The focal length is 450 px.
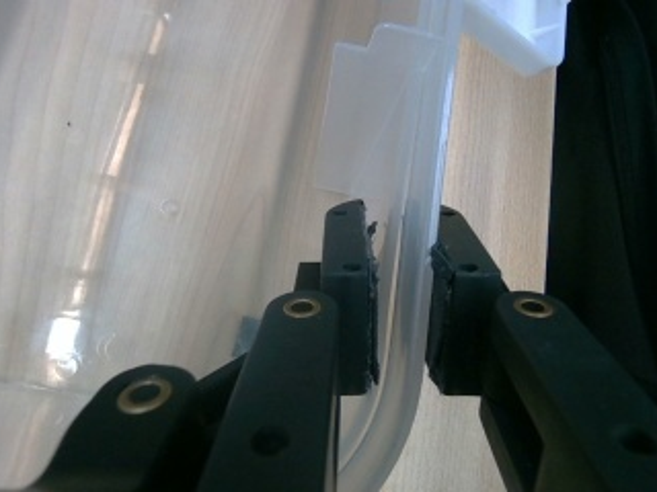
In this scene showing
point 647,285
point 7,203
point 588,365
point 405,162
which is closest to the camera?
point 588,365

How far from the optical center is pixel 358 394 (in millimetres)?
85

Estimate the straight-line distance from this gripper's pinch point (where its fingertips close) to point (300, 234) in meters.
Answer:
0.077

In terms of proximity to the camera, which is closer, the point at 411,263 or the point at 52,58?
the point at 411,263

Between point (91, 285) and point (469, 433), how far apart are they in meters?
0.154

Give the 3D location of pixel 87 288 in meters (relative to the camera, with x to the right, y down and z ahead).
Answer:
(-0.089, 0.016, 0.170)

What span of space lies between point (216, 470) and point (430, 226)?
0.194 feet

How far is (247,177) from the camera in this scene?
18.4cm

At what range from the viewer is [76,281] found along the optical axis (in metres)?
0.170

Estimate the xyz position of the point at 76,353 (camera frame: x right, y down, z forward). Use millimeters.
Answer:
(-90, 39, 165)

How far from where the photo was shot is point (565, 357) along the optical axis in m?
0.061

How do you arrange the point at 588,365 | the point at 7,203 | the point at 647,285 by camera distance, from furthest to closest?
the point at 647,285 > the point at 7,203 > the point at 588,365

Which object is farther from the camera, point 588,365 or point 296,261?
point 296,261

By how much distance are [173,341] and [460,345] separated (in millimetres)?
120

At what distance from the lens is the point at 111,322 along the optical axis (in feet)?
0.552

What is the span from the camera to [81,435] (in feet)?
0.180

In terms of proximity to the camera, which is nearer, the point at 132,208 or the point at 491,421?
the point at 491,421

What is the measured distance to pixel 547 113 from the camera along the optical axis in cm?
20.1

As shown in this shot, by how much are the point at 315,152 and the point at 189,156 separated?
50 millimetres

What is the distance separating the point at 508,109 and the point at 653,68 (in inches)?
3.38

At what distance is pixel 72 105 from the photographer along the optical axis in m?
0.183

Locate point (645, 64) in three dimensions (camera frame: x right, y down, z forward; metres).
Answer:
(0.161, -0.092, 0.214)

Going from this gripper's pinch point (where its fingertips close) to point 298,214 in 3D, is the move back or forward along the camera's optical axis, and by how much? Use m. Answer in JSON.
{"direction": "forward", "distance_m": 0.075}

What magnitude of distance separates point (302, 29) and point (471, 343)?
6.61 inches

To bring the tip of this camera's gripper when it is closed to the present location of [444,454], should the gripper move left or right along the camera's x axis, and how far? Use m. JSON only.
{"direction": "right", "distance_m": 0.033}

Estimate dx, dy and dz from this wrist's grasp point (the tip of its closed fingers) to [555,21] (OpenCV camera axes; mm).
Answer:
(52, -59, 14)

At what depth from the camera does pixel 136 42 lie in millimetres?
191
